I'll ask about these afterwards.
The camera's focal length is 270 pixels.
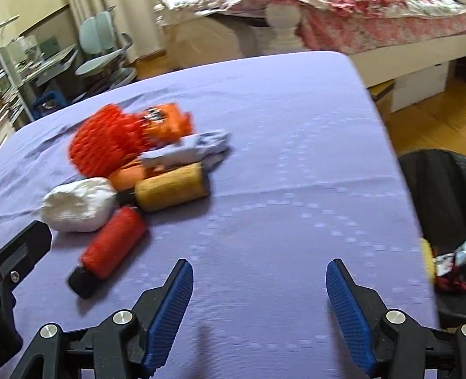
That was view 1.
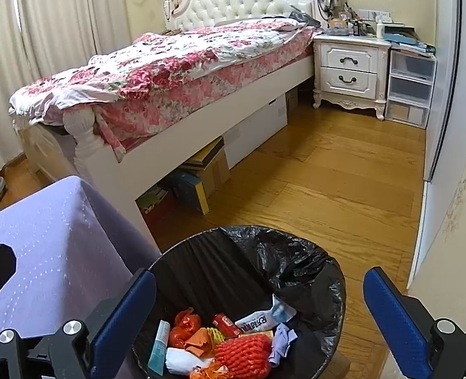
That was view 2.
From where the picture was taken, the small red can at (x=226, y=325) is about 363 mm away.
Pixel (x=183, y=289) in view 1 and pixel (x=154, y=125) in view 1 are 156 mm apart.
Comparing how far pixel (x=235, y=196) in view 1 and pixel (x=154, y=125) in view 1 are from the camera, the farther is pixel (x=154, y=125) in view 1.
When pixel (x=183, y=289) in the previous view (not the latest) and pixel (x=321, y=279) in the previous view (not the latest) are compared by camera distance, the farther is pixel (x=321, y=279) in the previous view (not the latest).
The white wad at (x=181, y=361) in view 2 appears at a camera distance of 290 mm.
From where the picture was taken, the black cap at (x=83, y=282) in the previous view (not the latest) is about 149 mm away.
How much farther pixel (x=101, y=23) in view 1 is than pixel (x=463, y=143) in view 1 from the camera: 966 mm.
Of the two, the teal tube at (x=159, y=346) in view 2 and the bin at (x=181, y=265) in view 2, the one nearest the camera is the teal tube.
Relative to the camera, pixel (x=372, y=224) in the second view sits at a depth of 970 mm.
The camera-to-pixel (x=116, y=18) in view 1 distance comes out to 2214 mm.
